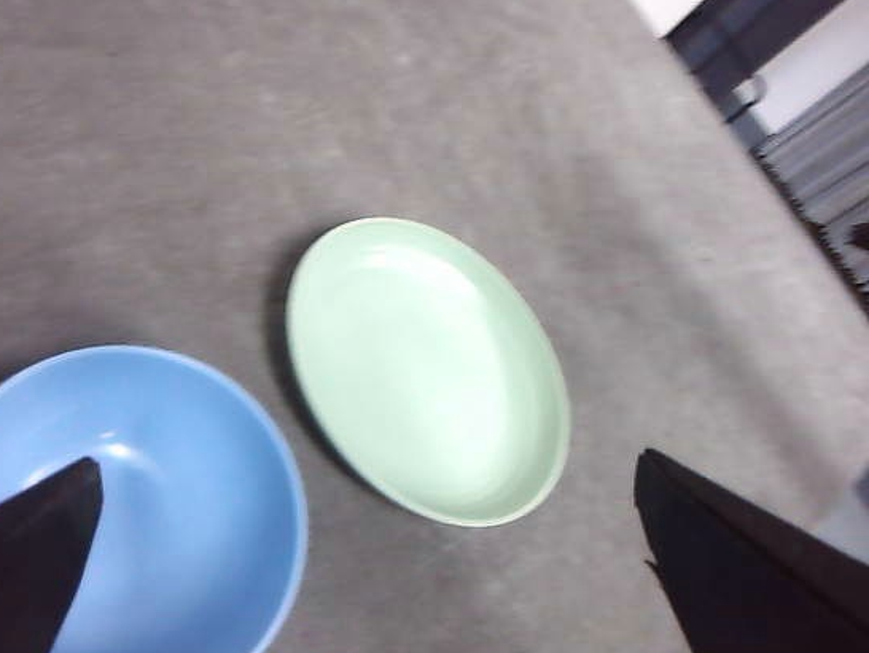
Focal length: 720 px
depth from camera for the plate
A rough figure will do. Say it as you would aloud. Answer: four hundred fifty-five millimetres
camera to the bowl distance pls
A rough figure will do. Say it as you would aloud. Answer: three hundred twenty-four millimetres
Give me the width of the plate, please. A rough figure will do. Say it as you would aloud. Answer: two hundred millimetres
Can you measure the bowl near (155, 508) to the plate near (427, 371)? A rough figure will do. Say it as you would aloud. Answer: one hundred ninety-two millimetres
